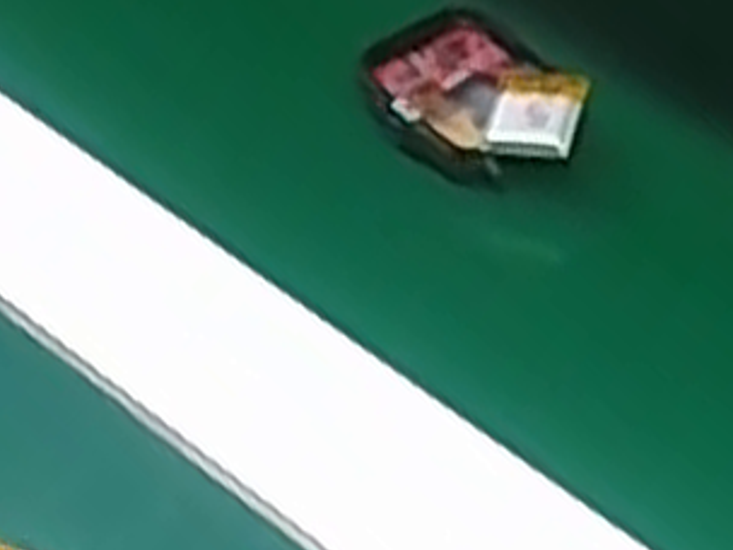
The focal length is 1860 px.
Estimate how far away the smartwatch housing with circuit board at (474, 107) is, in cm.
40.6
